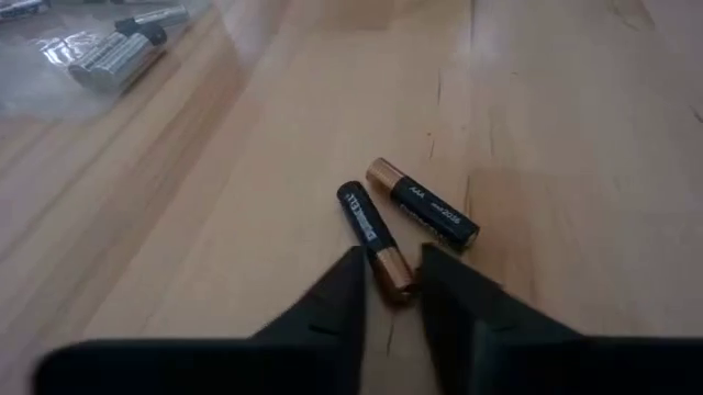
Query: Tell me the distance from the viewpoint to the point at 388,97. Answer in a sentence.
Result: It's about 16.4 centimeters away.
Query: Tell me the distance from the viewpoint to the point at 662,63. Answer in a sentence.
Result: It's about 16.0 centimeters away.
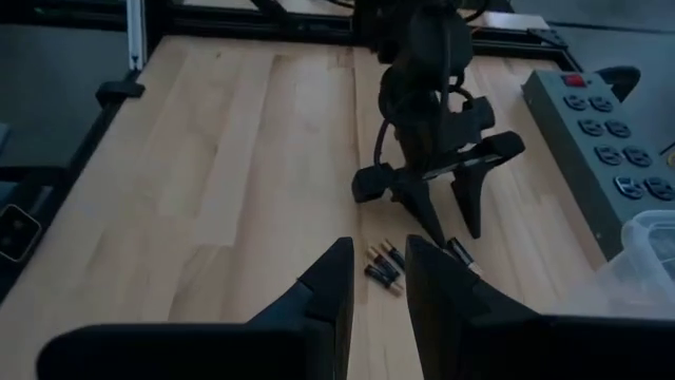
Query: Tell me the distance from the viewpoint to the point at 324,270. Answer in a sentence.
Result: It's about 7.8 centimeters away.
Query: Tell me the distance from the viewpoint to the point at 650,36. Answer in a sentence.
Result: It's about 252.9 centimeters away.
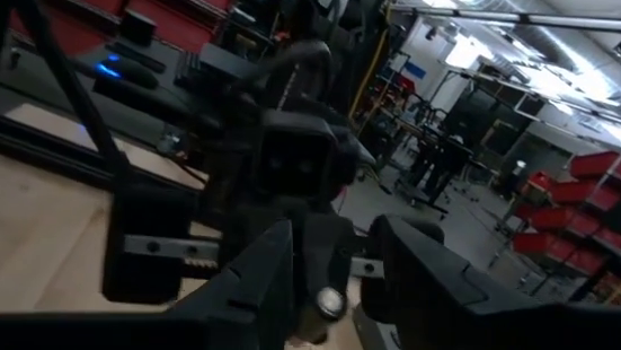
Query: Tell me the distance from the viewpoint to the point at 620,61. Answer in a sentence.
Result: It's about 440.2 centimeters away.
Query: Tell me the distance from the viewpoint to the point at 509,51. Answer in a sentence.
Result: It's about 502.3 centimeters away.
